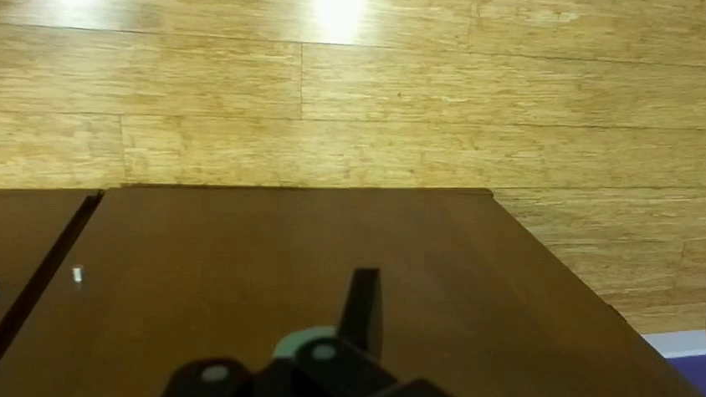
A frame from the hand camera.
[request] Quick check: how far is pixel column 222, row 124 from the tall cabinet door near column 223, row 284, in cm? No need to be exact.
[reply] 44
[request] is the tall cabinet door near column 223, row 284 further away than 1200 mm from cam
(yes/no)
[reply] No.
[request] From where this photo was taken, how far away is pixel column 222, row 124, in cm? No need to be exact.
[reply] 118
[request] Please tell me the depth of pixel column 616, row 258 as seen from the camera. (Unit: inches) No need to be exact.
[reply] 57
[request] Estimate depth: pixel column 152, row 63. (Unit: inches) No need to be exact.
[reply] 44
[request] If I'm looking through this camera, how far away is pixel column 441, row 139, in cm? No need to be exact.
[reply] 126
